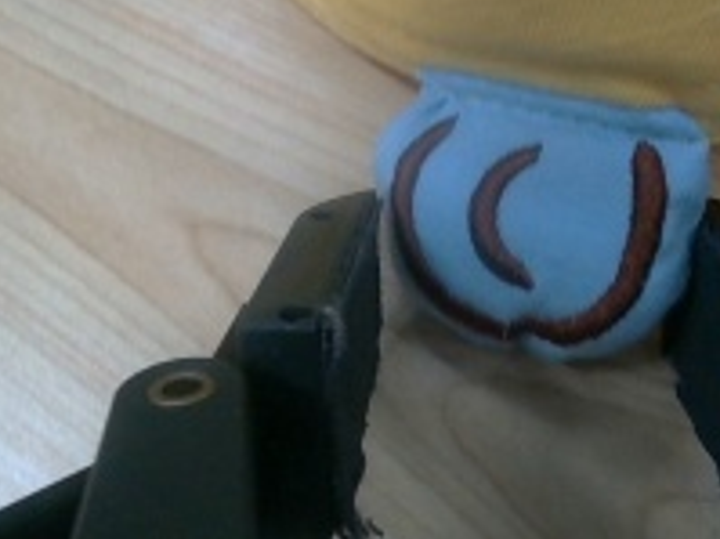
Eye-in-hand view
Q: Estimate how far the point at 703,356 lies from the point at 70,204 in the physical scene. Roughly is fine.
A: About 4in.
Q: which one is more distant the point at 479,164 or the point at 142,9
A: The point at 142,9.
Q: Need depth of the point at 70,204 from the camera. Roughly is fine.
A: About 5in.
